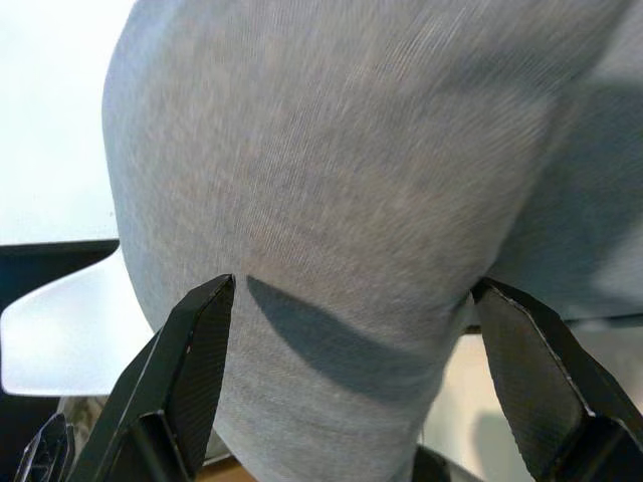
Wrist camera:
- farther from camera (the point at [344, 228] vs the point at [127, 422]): The point at [344, 228]
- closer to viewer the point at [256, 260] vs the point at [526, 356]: The point at [526, 356]
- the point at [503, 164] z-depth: 8.1 centimeters
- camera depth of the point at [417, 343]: 11.0 centimeters
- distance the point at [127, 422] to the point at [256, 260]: 5.6 centimeters
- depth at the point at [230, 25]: 10.0 centimeters
